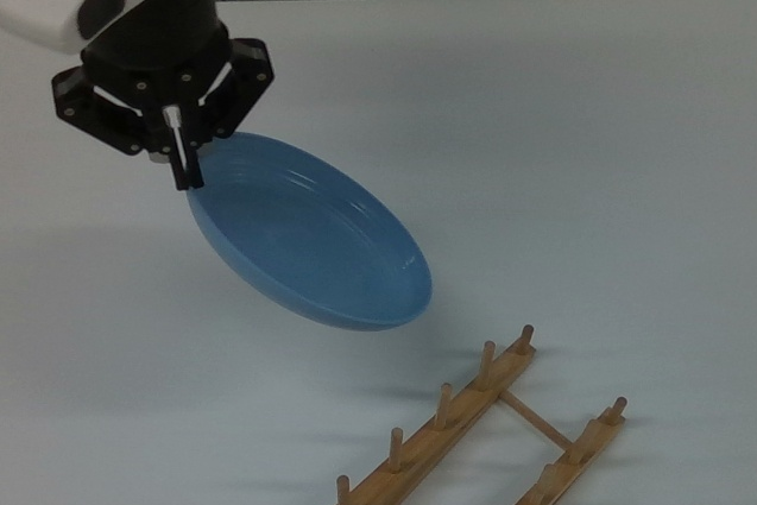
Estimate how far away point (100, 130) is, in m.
0.626
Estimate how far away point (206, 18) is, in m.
0.566
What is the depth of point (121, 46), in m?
0.553
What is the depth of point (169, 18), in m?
0.543
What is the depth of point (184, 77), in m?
0.601
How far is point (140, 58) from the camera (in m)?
0.560
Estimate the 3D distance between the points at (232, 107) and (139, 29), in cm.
10.2
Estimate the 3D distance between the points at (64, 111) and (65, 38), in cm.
12.8
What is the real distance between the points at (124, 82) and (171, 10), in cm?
7.5
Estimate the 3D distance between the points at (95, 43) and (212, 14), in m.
0.064
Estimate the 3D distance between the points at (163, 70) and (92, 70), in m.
0.039
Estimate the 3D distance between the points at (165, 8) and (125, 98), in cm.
8.8
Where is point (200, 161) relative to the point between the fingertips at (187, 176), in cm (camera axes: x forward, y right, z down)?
-1.9, 1.2, -0.6
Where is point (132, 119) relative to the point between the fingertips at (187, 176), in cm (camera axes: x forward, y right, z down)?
-4.8, -2.3, -2.5
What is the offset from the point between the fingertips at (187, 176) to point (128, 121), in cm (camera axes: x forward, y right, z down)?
-4.9, -2.5, -2.3
